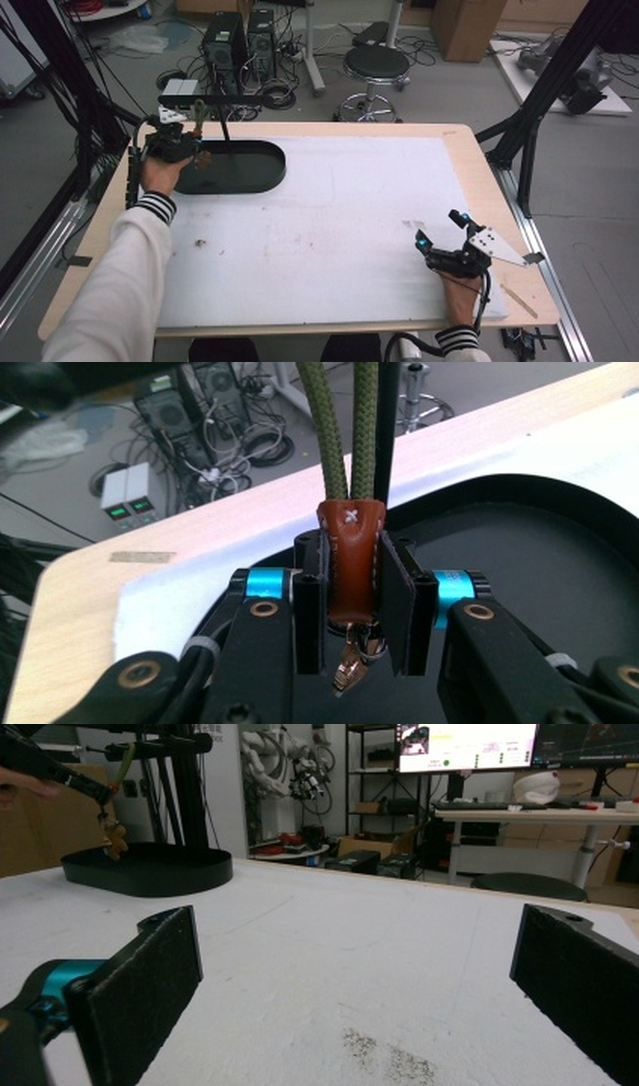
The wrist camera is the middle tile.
Assess if the surface at (6, 478) is at a larger distance from the camera than the surface at (306, 643). Yes or no?

yes

What's the depth of the surface at (49, 637) in this frame (mm)? Roughly is fine.

roughly 269 mm

distance the surface at (49, 637) and the surface at (49, 598)
(Unit: mm) Roughly is fine.

roughly 44 mm

In terms of distance to the camera, which is greater: the surface at (225, 448) or the surface at (621, 634)?

the surface at (225, 448)

Can you tell how far the surface at (188, 464) is from the camera (mm)? Roughly is fine.

roughly 1406 mm

please estimate depth for the surface at (49, 598)
(Unit: mm) Roughly is fine.

roughly 295 mm

